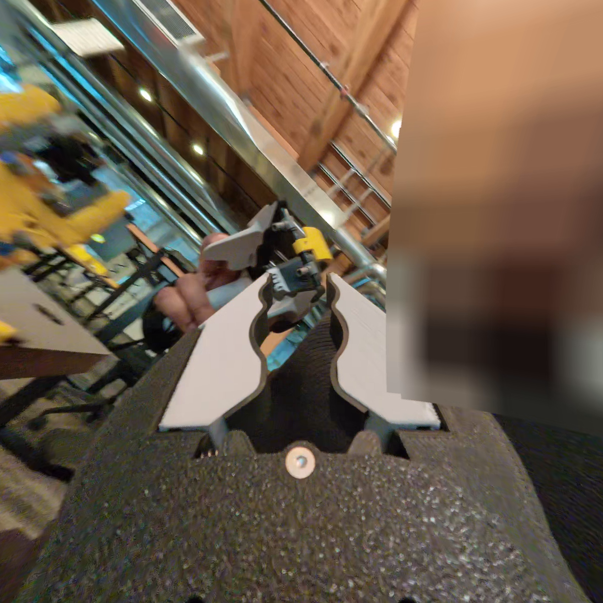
Depth reading at the surface at <274, 246>?
a) 5.7in
b) 12.6in
c) 18.9in
d) 8.5in
d

Find the distance between the surface at <86, 416> and the surface at <290, 383>.
a) 139.1in
b) 58.9in
c) 38.4in
d) 90.6in
d

What distance is the surface at <238, 198> from the camera at?
a) 194.4in
b) 340.1in
a

nearer the camera? the surface at <290, 383> or the surface at <86, 416>
a) the surface at <86, 416>
b) the surface at <290, 383>
b

Depth to the surface at <509, 535>, please.
a) 1.8in
b) 3.1in
a

Please determine whether the surface at <248, 24> is closer to the camera than the surface at <163, 512>.
a) Yes
b) No
b

